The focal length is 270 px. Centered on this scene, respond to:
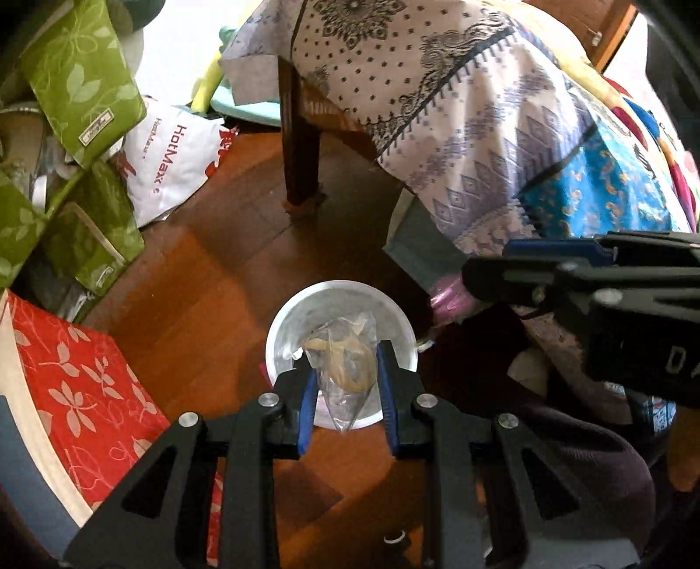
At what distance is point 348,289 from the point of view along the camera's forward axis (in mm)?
338

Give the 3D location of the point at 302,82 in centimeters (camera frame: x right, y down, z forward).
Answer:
(-6.3, -25.9, 27.2)

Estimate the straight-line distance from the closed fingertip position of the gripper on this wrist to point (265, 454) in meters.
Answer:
0.078

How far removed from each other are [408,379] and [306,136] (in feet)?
1.425

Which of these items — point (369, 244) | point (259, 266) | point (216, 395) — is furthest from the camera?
point (369, 244)

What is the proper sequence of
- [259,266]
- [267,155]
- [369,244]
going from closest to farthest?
[259,266] → [369,244] → [267,155]

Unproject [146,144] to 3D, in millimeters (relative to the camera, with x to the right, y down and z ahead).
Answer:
(-456, -309, 410)

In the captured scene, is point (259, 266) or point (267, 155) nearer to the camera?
point (259, 266)

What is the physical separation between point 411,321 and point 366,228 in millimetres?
234

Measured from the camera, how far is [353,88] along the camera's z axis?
0.734ft

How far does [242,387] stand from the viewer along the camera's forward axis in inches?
17.65

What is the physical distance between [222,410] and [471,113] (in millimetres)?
566

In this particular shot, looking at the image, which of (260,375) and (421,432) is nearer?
(421,432)

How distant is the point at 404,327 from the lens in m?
0.329

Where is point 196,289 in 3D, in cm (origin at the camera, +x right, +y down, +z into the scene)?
(-32.5, 1.6, 50.0)

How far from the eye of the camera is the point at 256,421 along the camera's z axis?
0.066 metres

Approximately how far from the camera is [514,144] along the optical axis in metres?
0.160

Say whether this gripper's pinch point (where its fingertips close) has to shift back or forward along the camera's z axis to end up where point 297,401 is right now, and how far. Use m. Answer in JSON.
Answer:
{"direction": "back", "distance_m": 0.051}

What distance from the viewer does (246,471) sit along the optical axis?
0.048 meters

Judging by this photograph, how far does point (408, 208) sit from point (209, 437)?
1.528 ft

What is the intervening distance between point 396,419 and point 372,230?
0.561m

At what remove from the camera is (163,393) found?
411mm

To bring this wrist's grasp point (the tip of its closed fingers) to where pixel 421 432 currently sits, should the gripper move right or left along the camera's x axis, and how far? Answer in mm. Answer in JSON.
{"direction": "right", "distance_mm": 21}

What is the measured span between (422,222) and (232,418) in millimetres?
450

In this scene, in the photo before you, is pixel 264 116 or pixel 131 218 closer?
pixel 131 218

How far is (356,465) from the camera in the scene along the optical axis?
41.9cm

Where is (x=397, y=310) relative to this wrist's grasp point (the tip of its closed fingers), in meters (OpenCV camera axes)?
(0.059, 0.001, 0.203)
